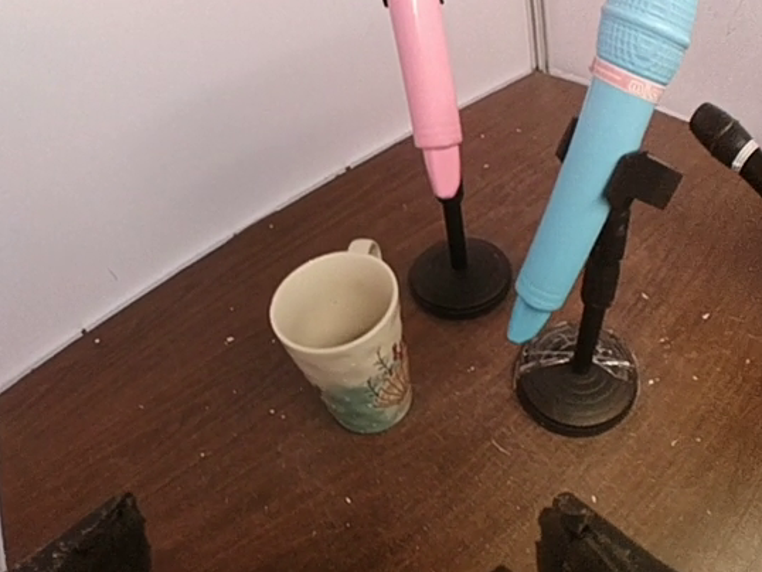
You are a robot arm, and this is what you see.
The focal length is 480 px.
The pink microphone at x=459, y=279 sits 40.4 centimetres from the gripper's fingertips.
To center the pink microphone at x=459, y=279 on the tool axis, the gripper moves 11.9 centimetres to the right and 10.8 centimetres down.
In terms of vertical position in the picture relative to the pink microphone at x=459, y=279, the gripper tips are further down.
